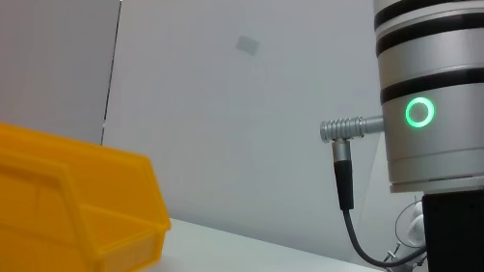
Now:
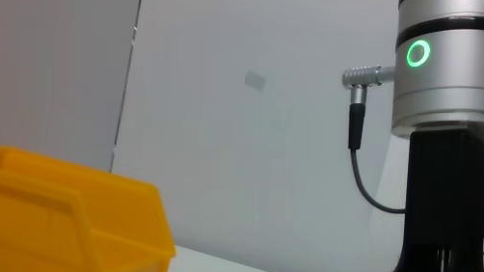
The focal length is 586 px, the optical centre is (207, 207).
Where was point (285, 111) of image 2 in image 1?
[279, 76]
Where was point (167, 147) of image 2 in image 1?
[158, 117]
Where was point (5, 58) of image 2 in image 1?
out of view
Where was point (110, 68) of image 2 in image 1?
[96, 37]
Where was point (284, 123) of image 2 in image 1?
[278, 89]
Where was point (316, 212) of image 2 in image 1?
[313, 180]
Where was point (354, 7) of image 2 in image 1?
out of view
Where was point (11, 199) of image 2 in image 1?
out of view
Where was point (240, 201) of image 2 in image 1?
[235, 171]
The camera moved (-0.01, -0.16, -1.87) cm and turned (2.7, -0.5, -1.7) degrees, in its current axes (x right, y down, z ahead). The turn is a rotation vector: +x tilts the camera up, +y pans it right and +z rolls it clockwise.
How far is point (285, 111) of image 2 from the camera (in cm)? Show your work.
In image 1: (279, 76)
Lens distortion: small
Corrected for the turn = (279, 76) rotated by (-2.7, 0.5, 1.7) degrees = (287, 107)
Disparity in y = 107 - 111 = -4 px, too small to triangulate
Depth ≈ 85.4 cm
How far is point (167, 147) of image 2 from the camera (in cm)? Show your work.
In image 1: (158, 117)
Lens distortion: small
Corrected for the turn = (158, 117) rotated by (-2.7, 0.5, 1.7) degrees = (166, 144)
Disparity in y = 144 - 147 = -3 px, too small to triangulate
Depth ≈ 90.6 cm
